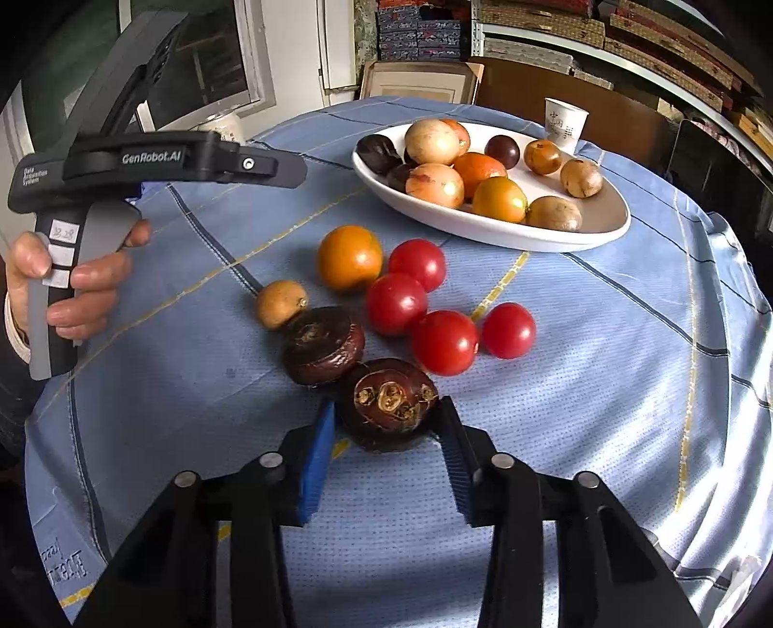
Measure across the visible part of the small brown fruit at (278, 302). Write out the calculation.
Physical size ≈ 3.0 cm
Edge pixels: (257, 318), (302, 285)
Size in pixels = √((302 − 257)² + (318 − 285)²) = 56 px
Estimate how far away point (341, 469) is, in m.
0.112
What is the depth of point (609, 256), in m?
0.192
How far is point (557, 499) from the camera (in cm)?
6.3
